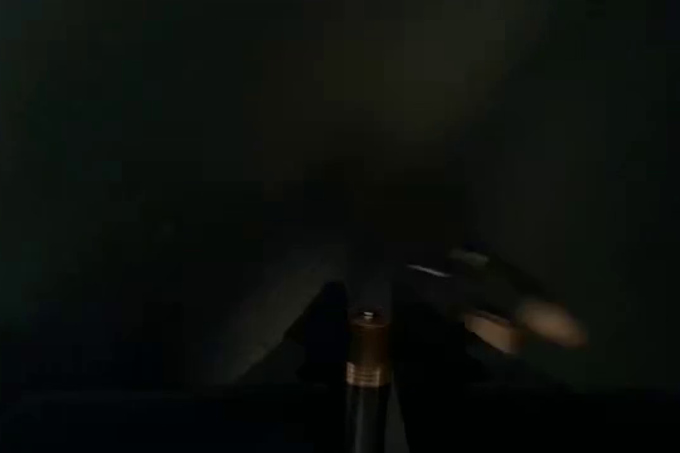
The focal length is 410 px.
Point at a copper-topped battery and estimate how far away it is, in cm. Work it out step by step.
Pixel: (369, 360)
Opposite edges: (368, 310), (368, 386)
Apparent size = 386 - 310 = 76 px
Real size ≈ 1.9 cm
Depth = focal length · real size / apparent size = 410 · 1.9 / 76 = 10.2 cm
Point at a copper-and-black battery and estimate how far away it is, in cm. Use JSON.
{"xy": [369, 322], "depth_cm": 9.9}
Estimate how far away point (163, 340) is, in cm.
18.5
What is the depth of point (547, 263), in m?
0.17
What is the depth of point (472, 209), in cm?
17.1
